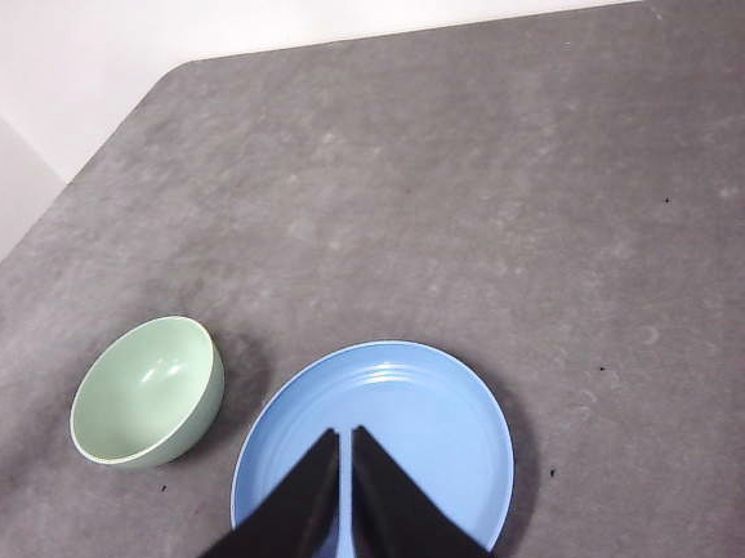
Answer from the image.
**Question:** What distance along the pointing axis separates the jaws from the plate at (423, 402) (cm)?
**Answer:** 27.0 centimetres.

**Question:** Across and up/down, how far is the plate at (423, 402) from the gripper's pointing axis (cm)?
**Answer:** Right 5.9 centimetres, down 14.9 centimetres.

